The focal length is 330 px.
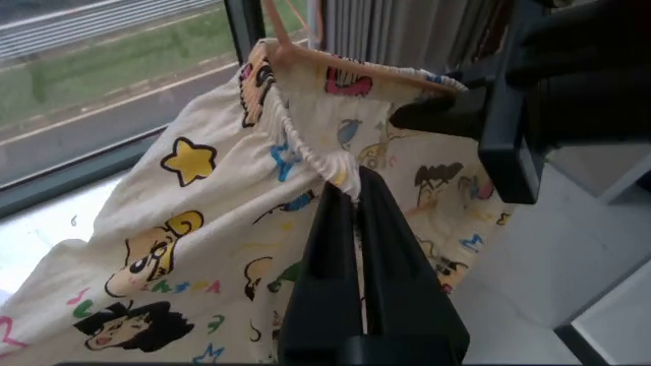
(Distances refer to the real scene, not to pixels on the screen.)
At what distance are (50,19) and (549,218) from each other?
1.642 m

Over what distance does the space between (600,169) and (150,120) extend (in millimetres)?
1655

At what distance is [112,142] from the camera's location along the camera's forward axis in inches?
47.20

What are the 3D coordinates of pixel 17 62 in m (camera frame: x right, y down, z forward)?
(-0.830, -0.329, 0.905)

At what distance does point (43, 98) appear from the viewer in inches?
39.09

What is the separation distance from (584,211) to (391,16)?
966 mm

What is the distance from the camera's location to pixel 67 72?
3.223 feet

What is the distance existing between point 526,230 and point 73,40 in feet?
5.015

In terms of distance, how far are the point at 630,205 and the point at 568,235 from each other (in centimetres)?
28.9

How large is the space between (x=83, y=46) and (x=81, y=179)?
475 mm

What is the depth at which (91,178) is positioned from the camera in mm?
1194

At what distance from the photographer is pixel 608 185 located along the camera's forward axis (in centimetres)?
119.5

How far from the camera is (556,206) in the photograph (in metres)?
1.173

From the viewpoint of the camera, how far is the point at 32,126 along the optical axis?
1.029 metres

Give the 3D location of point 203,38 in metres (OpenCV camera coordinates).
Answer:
(-0.402, -0.497, 1.134)

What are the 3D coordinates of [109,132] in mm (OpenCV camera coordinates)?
(-751, -178, 1170)

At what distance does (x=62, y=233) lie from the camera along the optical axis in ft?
3.645

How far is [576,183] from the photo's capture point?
122.8 centimetres
